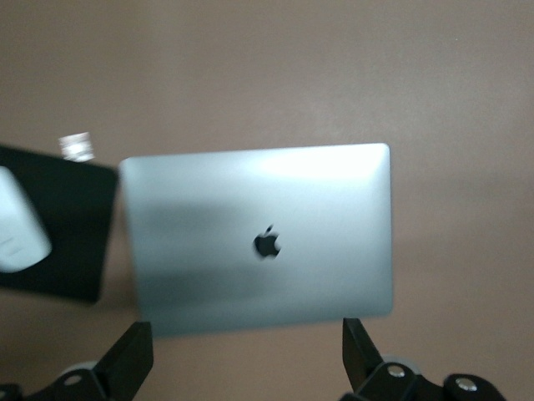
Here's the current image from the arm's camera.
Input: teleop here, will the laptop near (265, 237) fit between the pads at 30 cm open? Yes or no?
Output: yes
